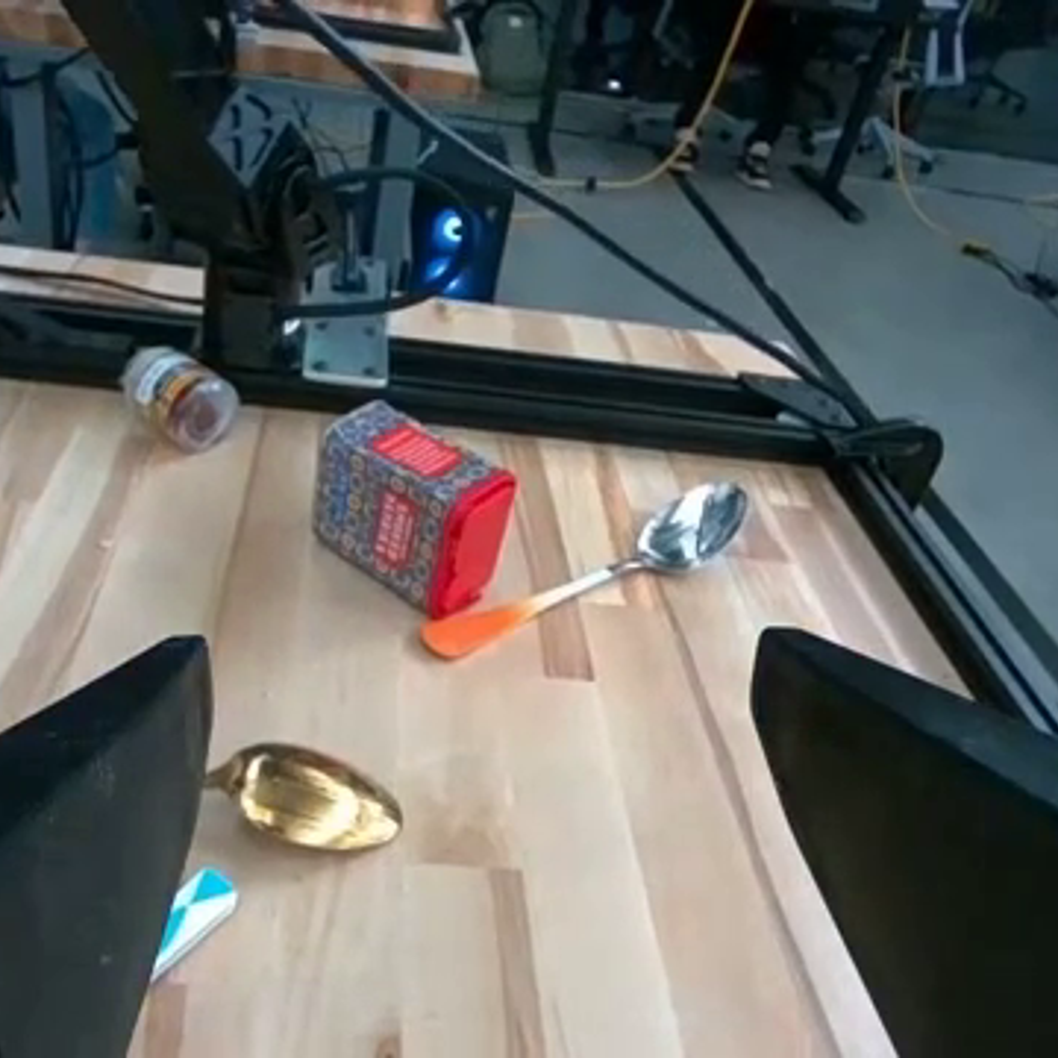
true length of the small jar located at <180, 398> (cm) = 6.2
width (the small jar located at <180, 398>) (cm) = 4.2
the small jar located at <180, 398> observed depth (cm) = 50.2
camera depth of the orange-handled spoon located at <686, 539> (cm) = 48.2
